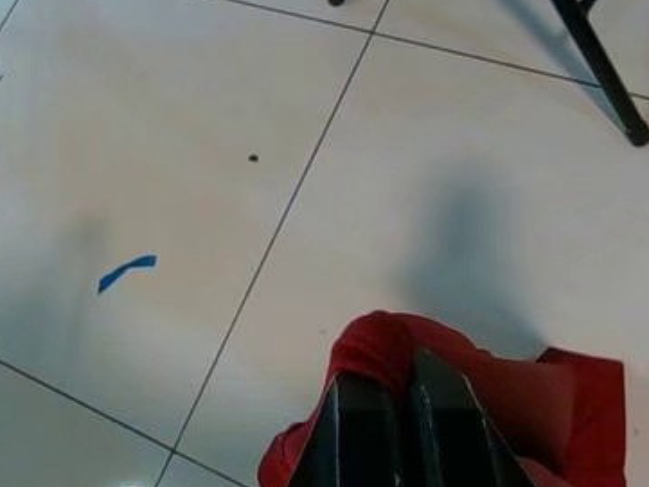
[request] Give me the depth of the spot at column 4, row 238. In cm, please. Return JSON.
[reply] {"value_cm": 95.7}
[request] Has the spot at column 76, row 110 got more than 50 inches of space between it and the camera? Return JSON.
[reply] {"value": false}
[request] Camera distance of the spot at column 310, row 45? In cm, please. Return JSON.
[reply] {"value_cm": 93.4}
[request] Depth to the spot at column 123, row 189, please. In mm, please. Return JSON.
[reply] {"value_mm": 935}
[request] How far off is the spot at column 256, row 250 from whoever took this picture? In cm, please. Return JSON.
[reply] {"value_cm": 85.6}
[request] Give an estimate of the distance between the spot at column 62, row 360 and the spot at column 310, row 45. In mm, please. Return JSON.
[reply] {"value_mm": 499}
